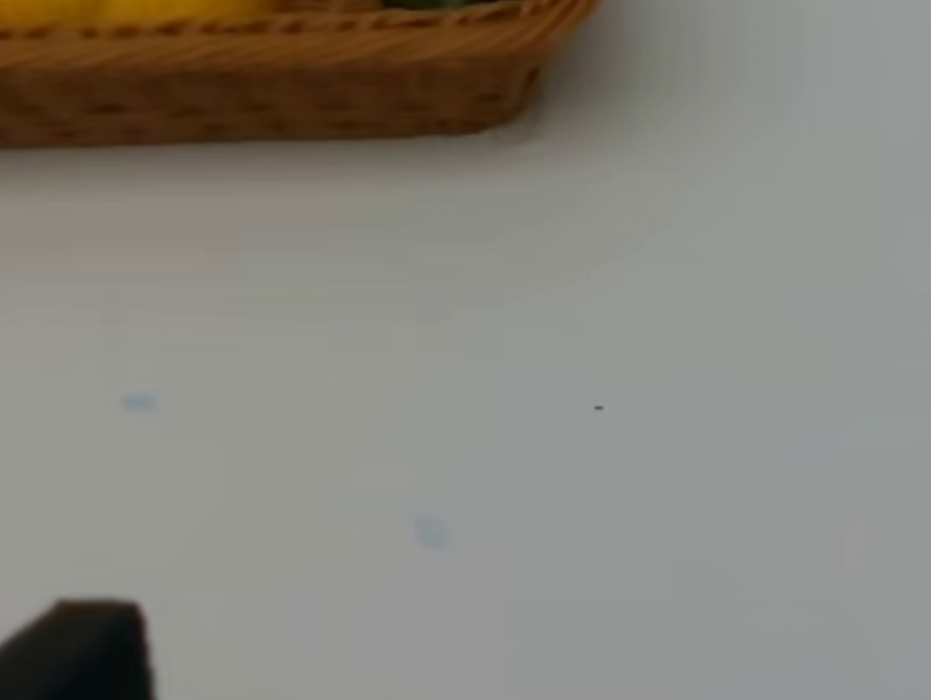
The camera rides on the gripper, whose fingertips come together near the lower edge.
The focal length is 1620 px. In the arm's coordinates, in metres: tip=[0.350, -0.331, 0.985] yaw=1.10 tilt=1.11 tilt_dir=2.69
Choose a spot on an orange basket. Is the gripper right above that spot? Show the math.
Orange basket: pixel (192, 84)
Spot straight below the gripper: below the picture
Error right in the picture: about -0.152 m
Error up in the picture: about 0.299 m
Picture right, in the arm's axes = (cos(yaw), sin(yaw)) = (cos(1.10), sin(1.10)) = (0.454, 0.891)
Picture up, in the arm's axes = (-sin(yaw), cos(yaw)) = (-0.891, 0.454)
Move = error right * picture right + error up * picture up = -0.152 * (0.454, 0.891) + 0.299 * (-0.891, 0.454) = (-0.335, 0.000) m
Target = tip + move = (0.350, -0.331) + (-0.335, 0.000) = (0.015, -0.331) m
Length of the move = sqrt((-0.335)^2 + 0.000^2) = 0.335 m
Lined up (within 0.02 m)? 0.335 >= 0.02, so no
